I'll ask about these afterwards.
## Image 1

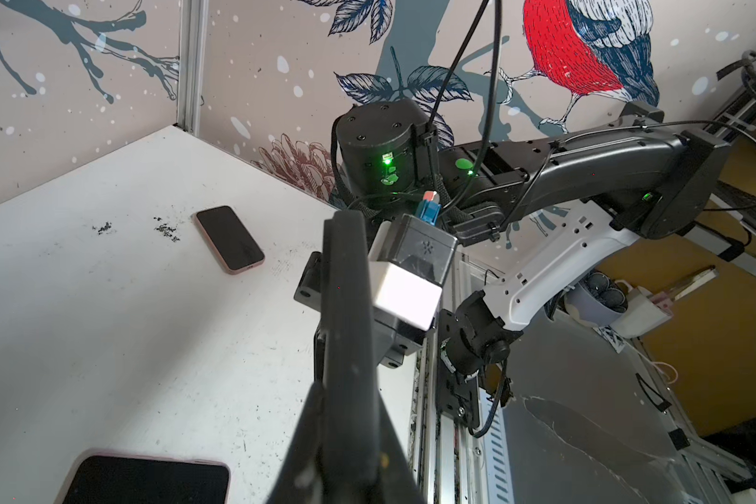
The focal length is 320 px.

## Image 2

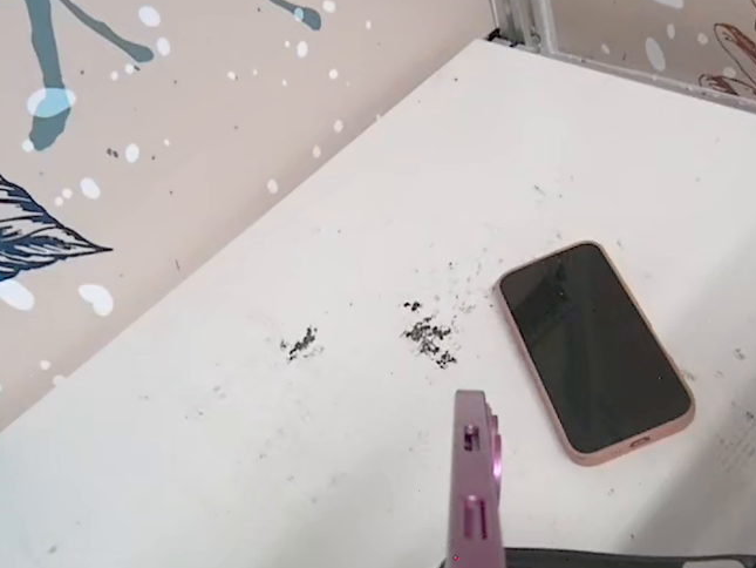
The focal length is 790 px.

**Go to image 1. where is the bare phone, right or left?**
left

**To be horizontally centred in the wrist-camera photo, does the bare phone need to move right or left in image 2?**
left

